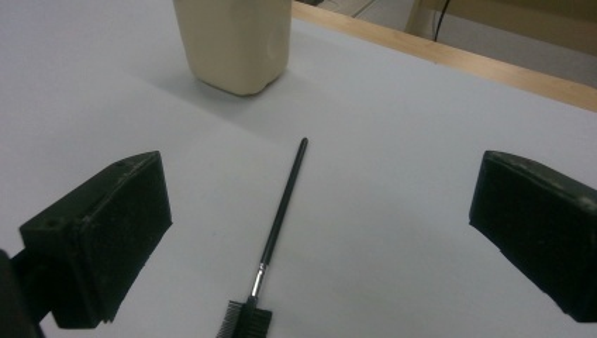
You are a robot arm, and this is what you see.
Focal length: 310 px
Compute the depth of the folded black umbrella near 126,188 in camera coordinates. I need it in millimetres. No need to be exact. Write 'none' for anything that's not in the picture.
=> none
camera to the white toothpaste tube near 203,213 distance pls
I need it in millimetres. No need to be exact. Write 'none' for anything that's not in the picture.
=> none
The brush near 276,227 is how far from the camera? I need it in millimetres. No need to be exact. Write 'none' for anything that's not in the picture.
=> 200 millimeters
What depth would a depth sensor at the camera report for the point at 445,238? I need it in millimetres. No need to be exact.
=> 202 millimeters
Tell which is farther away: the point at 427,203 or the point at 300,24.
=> the point at 300,24
